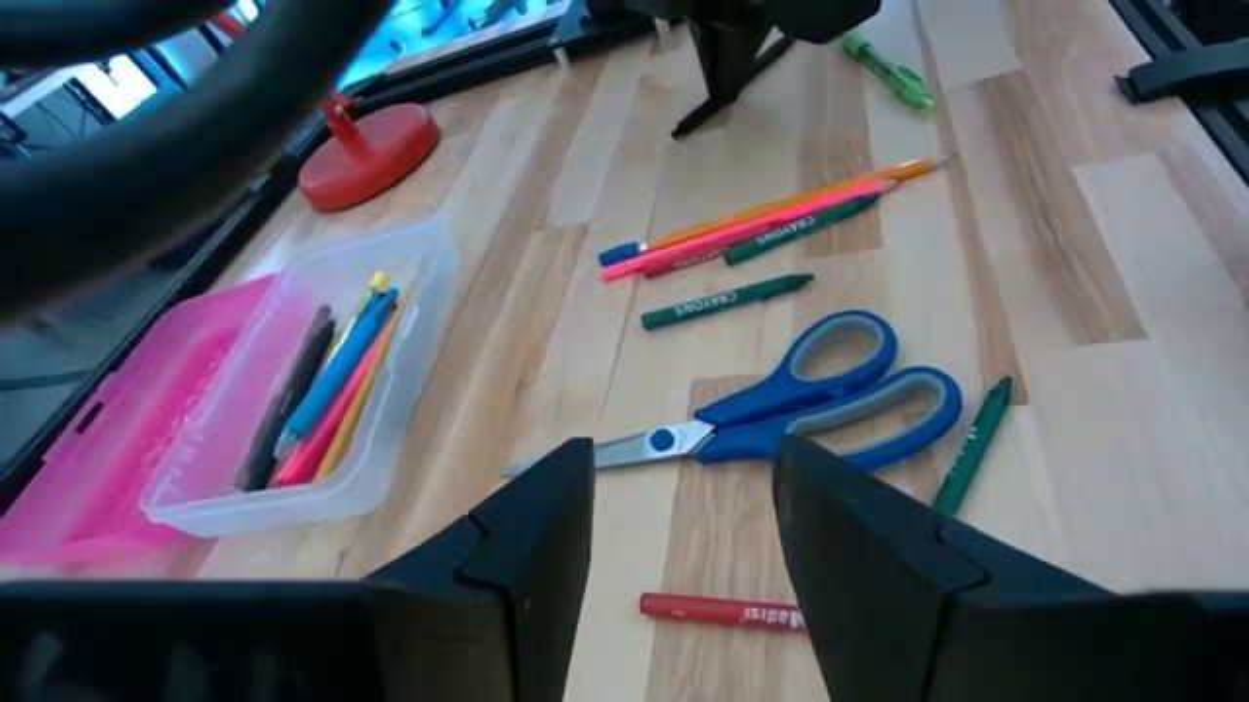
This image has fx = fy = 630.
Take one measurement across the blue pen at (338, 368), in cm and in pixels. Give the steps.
Physical size ~ 13.2 cm
Edge pixels: (277, 458), (394, 288)
Size in the image = sqrt((394 - 277)**2 + (458 - 288)**2) = 206 px
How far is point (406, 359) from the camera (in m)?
0.351
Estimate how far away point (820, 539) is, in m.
0.084
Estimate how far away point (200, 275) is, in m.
0.587
